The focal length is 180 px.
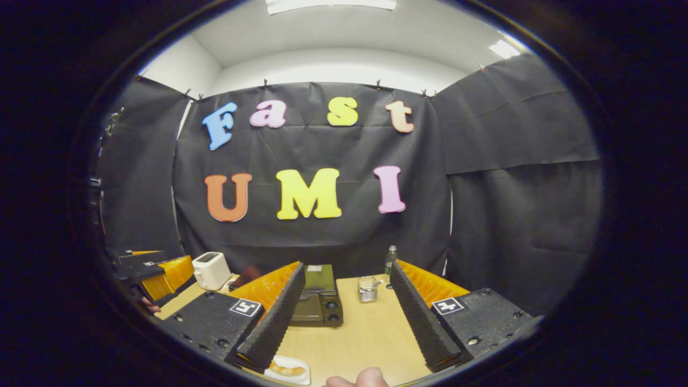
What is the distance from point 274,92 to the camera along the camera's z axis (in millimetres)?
846

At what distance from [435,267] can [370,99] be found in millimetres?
1385

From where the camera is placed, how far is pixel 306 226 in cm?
88.8

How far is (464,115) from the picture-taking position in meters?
0.749

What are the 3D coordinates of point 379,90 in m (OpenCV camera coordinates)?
(0.248, -0.886, 0.995)

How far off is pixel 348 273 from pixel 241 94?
148.9cm

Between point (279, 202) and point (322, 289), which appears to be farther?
point (279, 202)

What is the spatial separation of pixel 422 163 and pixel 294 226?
2.915 feet

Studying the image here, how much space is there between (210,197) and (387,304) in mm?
1089

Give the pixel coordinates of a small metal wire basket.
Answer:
[367, 289]

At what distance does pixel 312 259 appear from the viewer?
2.877ft

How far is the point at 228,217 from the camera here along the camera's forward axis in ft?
2.650

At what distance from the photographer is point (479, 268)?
0.673m

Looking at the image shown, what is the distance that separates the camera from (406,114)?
101.7cm

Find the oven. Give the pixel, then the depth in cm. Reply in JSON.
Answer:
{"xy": [318, 298], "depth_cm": 39.6}

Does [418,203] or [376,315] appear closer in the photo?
[376,315]

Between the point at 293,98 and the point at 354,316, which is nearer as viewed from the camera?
the point at 354,316

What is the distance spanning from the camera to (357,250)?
917 mm

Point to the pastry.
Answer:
(287,370)

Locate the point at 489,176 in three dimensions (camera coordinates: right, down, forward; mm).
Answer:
(751, -126, 651)
